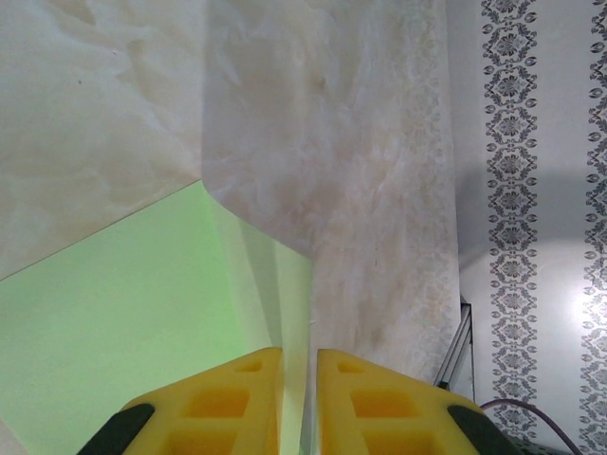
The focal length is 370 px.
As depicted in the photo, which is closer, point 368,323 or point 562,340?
point 368,323

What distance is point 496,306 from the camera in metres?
0.66

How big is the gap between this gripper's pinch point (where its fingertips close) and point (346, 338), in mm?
192

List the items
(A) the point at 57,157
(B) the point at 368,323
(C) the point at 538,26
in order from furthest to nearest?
(C) the point at 538,26 > (B) the point at 368,323 > (A) the point at 57,157

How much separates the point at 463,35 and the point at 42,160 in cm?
64.4

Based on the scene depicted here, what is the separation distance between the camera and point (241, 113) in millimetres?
181

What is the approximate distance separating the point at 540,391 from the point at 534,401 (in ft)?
0.08

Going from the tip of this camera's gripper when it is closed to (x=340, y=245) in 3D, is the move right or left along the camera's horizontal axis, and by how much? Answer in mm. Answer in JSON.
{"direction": "right", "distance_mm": 30}

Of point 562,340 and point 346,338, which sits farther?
point 562,340

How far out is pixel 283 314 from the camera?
21.1 centimetres

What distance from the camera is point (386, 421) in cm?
6.0

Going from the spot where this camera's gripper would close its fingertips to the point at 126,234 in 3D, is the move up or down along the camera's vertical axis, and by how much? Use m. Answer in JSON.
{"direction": "up", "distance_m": 0.033}

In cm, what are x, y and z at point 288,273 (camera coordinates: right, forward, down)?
(-0.5, 21.5, 2.5)

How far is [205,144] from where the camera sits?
163 millimetres

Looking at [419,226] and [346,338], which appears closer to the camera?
[346,338]

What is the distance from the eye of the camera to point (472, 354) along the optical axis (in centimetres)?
70.1

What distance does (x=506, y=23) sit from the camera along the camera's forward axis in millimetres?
547

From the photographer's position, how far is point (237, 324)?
0.588 ft

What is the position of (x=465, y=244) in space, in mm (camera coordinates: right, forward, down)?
(298, 659, 24)

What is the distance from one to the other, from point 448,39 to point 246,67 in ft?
1.77

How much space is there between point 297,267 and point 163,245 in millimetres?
95

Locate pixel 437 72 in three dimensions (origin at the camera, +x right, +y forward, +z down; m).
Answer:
(0.184, 0.485, -0.207)

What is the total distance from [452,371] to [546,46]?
49.8cm

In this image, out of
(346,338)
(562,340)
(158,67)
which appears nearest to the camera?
(158,67)

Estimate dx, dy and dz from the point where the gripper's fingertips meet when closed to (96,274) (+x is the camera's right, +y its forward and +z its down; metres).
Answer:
(-0.068, 0.029, -0.020)

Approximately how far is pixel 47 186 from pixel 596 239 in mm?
685

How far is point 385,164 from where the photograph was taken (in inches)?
13.19
